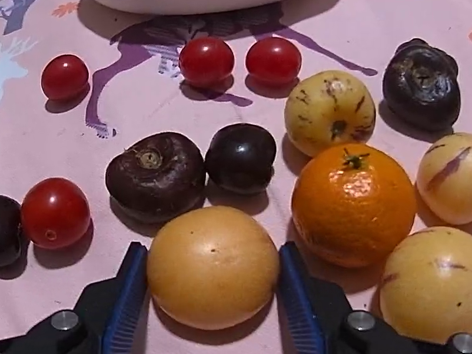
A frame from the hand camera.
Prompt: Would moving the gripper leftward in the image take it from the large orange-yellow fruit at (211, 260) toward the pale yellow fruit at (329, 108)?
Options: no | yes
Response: no

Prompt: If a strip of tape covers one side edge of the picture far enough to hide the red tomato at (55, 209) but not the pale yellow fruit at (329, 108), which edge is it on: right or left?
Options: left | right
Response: left

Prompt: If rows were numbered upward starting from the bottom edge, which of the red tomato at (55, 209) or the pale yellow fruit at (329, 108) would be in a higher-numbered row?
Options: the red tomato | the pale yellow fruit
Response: the pale yellow fruit

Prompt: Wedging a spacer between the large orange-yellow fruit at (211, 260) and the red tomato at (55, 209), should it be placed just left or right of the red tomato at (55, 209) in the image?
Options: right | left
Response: right

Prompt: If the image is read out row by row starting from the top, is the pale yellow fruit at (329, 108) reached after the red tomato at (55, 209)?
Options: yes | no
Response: no

